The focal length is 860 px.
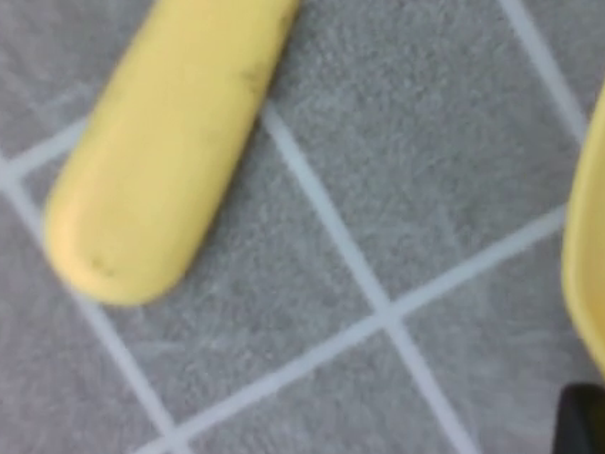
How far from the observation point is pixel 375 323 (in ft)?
0.471

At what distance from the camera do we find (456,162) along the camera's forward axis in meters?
0.140

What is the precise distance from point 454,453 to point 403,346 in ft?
0.068

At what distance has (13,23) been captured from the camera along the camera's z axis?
0.134 m

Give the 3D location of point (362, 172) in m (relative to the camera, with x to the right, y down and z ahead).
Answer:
(0.010, -0.009, 0.140)

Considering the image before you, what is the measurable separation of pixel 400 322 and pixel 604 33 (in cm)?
5.7

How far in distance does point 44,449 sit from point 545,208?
0.092 meters

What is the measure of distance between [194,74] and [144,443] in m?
0.062

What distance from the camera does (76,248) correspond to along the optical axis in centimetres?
13.2

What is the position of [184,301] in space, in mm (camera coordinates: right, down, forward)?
(-19, 12, 142)

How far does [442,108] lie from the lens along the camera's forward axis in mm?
138

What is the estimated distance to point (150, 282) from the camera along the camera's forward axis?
0.134 m

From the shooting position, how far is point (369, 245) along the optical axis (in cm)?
14.1

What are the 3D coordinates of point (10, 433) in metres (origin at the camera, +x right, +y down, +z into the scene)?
(-0.048, 0.034, 0.144)

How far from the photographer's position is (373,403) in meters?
0.146

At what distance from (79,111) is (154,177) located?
0.68 inches

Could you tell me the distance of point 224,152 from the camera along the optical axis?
13.3 centimetres
